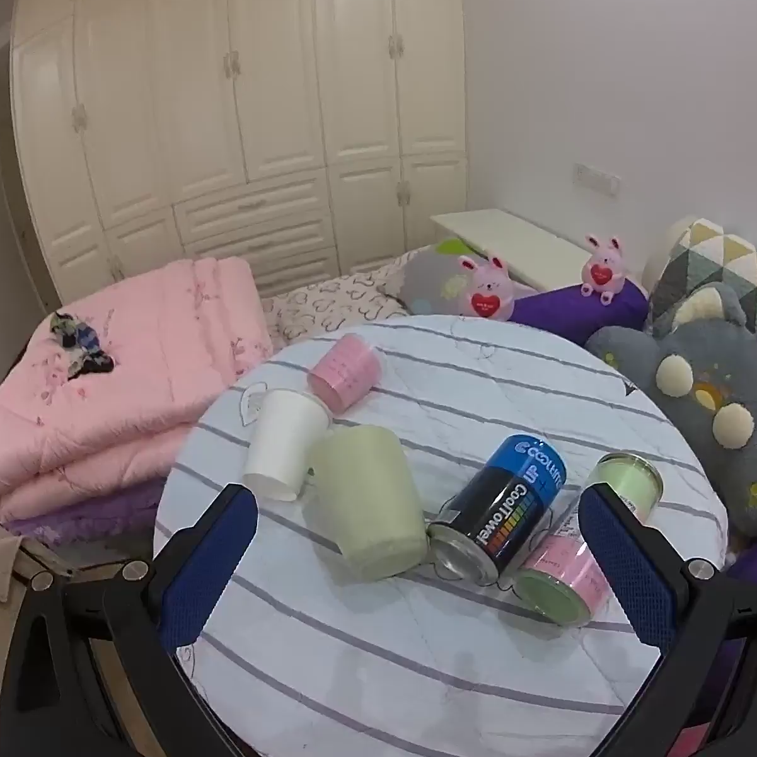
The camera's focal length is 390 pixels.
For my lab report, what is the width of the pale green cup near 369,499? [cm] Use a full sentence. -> The real-world width of the pale green cup near 369,499 is close to 7.0 centimeters.
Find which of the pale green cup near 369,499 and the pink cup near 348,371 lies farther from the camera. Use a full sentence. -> Checking the pale green cup near 369,499 against the pink cup near 348,371, the farther from the camera turns out to be the pink cup.
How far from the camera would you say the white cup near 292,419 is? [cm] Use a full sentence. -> Relative to the camera, the white cup near 292,419 sits at a depth of 32.8 centimeters.
